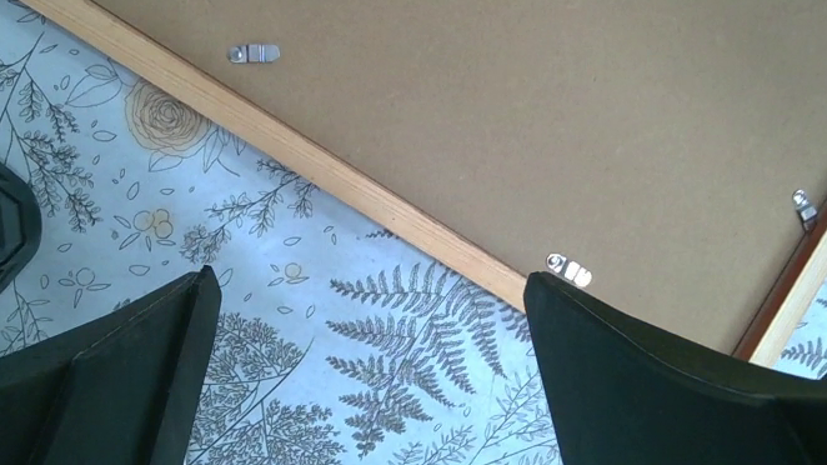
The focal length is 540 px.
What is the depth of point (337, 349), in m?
0.261
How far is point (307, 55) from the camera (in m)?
0.243
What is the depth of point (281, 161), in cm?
24.3
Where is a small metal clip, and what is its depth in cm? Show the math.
Position in the image: (246, 54)
Edges: (227, 53), (279, 53)
Apparent size = 279 - 227 = 52 px
Real size ≈ 2.3 cm
Distance = focal length · real size / apparent size = 540 · 2.3 / 52 = 23.9 cm
